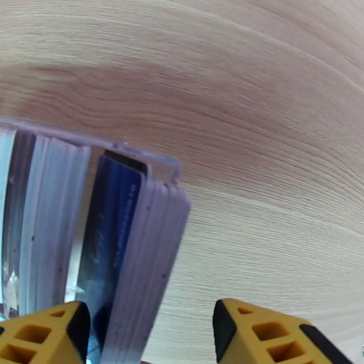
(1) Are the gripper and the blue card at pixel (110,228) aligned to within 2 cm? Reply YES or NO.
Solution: NO
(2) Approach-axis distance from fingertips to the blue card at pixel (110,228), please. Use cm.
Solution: 1.3
